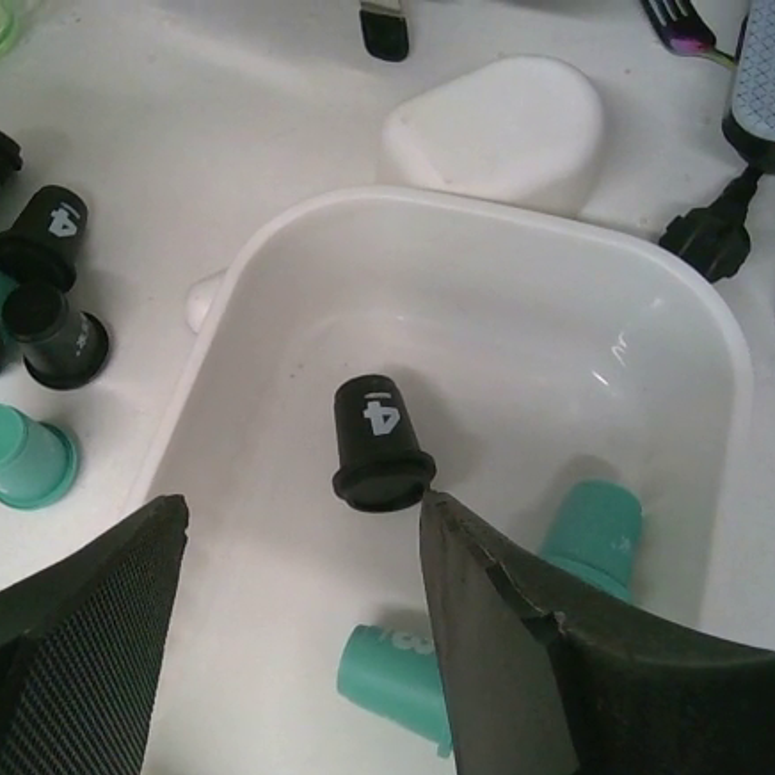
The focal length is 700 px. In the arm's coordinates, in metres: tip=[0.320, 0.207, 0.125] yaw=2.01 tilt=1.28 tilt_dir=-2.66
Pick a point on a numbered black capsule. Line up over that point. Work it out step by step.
Numbered black capsule: pixel (386, 475)
Where the gripper would land: (331, 602)
Offset right in the image: about 0.023 m
Offset up in the image: about 0.035 m
Image right, in the arm's axes = (cos(yaw), sin(yaw)) = (cos(2.01), sin(2.01)) = (-0.425, 0.905)
Image up, in the arm's axes = (-sin(yaw), cos(yaw)) = (-0.905, -0.425)
Move = offset right * image right + offset up * image up = 0.023 * (-0.425, 0.905) + 0.035 * (-0.905, -0.425) = (-0.041, 0.006) m
Goal = tip + move = (0.320, 0.207) + (-0.041, 0.006) = (0.279, 0.213) m
Length of the move = sqrt((-0.041)^2 + 0.006^2) = 0.041 m
Already lined up (within 0.02 m)? 0.041 >= 0.02, so no
